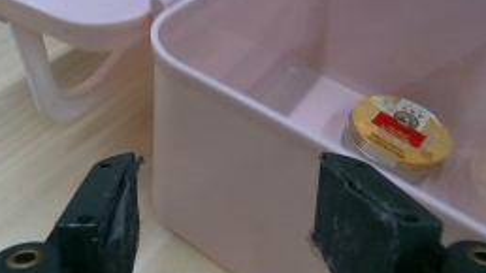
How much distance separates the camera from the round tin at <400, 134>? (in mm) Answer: 288 mm
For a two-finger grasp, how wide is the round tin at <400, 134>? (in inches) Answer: 2.8 in
